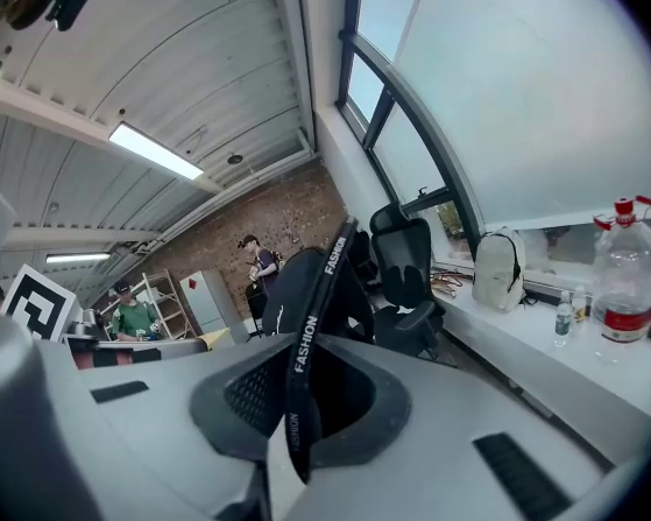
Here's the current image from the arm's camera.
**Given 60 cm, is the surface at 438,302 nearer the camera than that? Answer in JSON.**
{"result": false}

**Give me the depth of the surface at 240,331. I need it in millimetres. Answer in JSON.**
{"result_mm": 2861}

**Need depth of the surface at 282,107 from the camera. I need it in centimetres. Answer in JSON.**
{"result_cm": 178.3}

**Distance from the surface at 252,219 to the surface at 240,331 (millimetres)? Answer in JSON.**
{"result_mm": 2060}

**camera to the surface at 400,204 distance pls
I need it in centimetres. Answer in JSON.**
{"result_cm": 98.7}

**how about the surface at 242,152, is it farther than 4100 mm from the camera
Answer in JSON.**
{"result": false}

